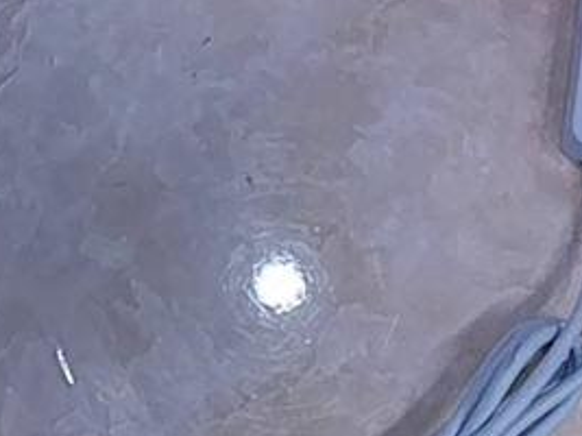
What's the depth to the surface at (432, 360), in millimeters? Around 323 mm.
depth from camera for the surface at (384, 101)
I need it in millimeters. Somewhere near 350 mm.
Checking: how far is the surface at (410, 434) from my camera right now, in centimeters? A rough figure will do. 32 cm from the camera.
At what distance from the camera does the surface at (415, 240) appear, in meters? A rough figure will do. 0.34 m or so.
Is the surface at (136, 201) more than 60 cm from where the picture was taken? No
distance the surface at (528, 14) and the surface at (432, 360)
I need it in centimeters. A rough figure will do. About 17 cm.
